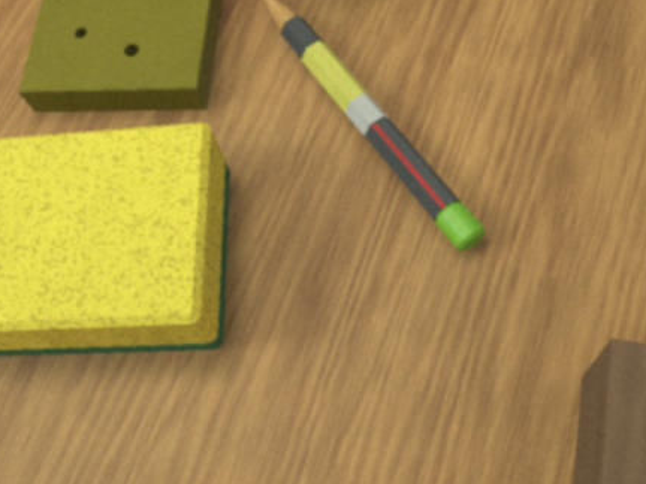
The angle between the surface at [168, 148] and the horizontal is 0 degrees.
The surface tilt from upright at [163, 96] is 1 degree.
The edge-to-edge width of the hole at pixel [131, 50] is 0.5 cm.
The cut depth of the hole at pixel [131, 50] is 0.5 cm.
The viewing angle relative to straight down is 23 degrees.
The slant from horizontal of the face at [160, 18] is 0 degrees.
